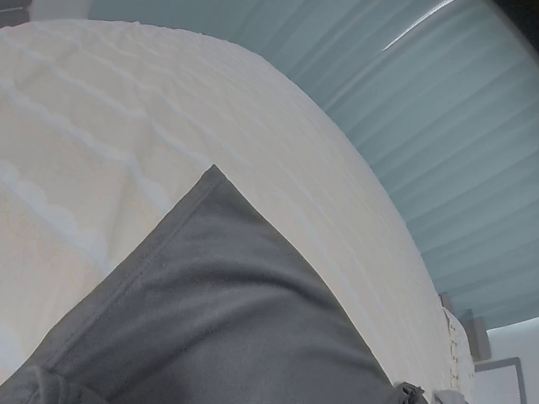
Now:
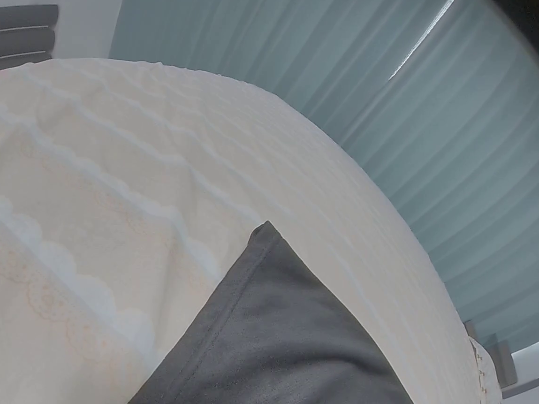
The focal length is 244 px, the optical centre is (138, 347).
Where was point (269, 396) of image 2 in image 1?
[204, 301]
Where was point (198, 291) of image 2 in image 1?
[147, 218]
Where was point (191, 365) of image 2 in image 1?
[136, 272]
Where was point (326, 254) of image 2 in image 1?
[279, 200]
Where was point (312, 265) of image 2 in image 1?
[261, 206]
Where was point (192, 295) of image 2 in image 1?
[141, 222]
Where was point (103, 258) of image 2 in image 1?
[68, 192]
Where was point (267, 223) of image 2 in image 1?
[213, 166]
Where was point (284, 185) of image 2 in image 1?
[246, 138]
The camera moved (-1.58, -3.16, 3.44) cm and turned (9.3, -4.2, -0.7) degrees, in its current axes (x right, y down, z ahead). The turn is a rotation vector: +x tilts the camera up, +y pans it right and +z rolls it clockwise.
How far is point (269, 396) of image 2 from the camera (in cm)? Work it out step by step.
Match in image 1: (204, 301)
Lens distortion: too large to triangulate
Depth by eye ≈ 12.4 cm
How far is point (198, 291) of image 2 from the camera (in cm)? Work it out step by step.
Match in image 1: (147, 218)
Lens distortion: too large to triangulate
Depth by eye ≈ 14.0 cm
